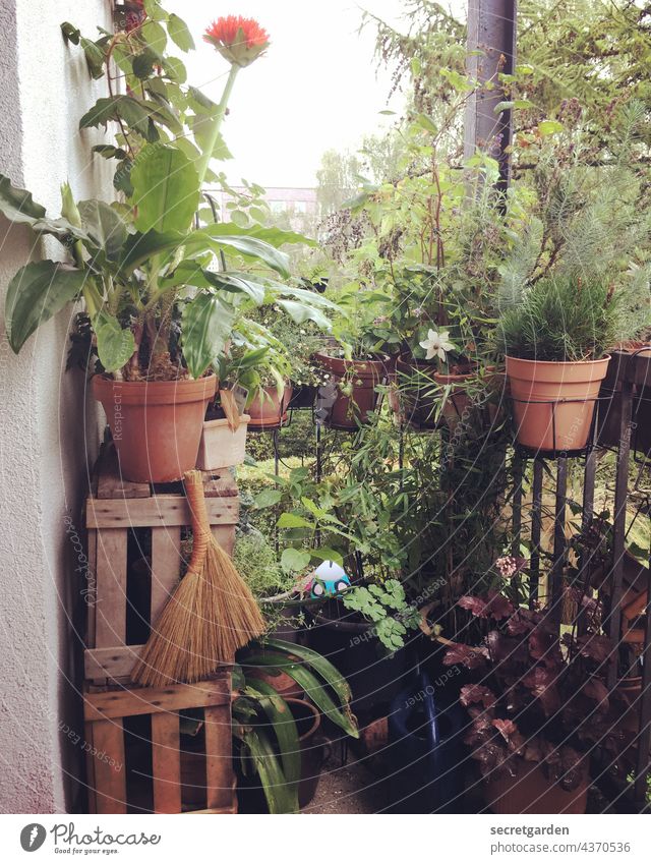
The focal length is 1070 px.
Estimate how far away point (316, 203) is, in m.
2.56
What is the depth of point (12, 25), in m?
1.80
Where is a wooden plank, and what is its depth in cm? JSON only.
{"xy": [156, 511], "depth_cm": 211.7}
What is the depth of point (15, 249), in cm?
188.7
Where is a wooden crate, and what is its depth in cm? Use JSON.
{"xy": [117, 565], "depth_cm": 210.5}
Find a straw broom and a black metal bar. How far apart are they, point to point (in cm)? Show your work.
Straw broom: at (200, 610), depth ≈ 214.0 cm
Black metal bar: at (618, 523), depth ≈ 231.3 cm
Difference in the image plane ≈ 89.8 cm
Depth difference = 231.3 - 214.0 = 17.3 cm
Distance = √(difference in the image plane² + depth difference²) = √(89.8² + 17.3²) = 91.5 cm
